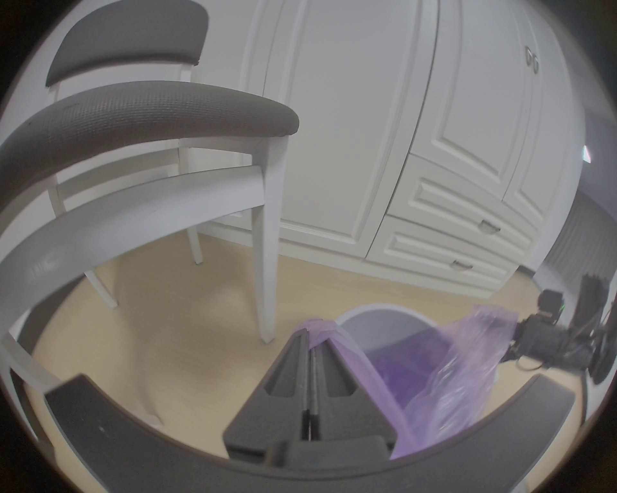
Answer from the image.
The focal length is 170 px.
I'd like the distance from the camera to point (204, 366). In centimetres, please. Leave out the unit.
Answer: 28.2
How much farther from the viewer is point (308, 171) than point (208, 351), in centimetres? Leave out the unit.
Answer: 12.4
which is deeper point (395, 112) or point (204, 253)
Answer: point (204, 253)
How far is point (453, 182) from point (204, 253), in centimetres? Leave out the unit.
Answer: 86.0
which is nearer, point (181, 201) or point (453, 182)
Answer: point (181, 201)
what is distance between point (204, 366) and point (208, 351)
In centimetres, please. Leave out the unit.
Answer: 3.6
